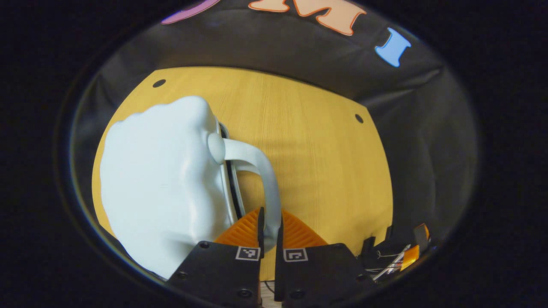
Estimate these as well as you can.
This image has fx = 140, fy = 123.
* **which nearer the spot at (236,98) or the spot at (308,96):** the spot at (236,98)
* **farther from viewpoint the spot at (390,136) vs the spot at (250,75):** the spot at (390,136)
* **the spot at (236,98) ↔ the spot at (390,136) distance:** 871 mm
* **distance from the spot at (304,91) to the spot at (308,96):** 27 mm
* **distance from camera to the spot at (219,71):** 387 mm
